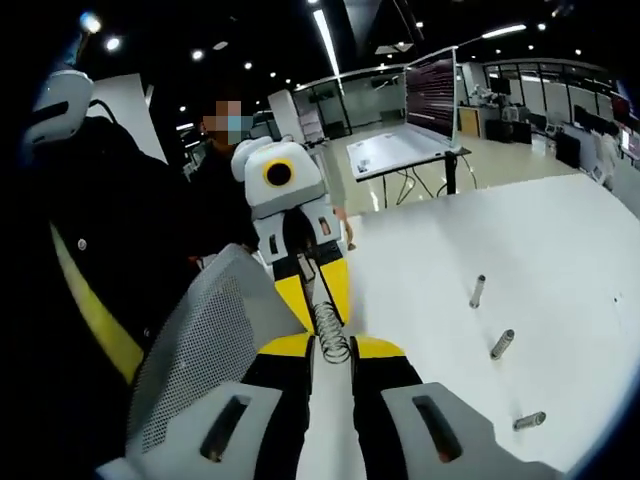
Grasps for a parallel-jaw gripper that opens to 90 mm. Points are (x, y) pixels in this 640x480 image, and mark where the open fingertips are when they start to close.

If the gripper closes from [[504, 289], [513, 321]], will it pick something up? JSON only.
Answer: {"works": false, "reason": "misses"}

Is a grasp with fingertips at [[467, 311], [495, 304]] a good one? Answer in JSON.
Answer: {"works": false, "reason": "misses"}

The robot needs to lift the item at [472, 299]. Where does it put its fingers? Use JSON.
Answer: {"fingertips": [[473, 278], [483, 308]]}

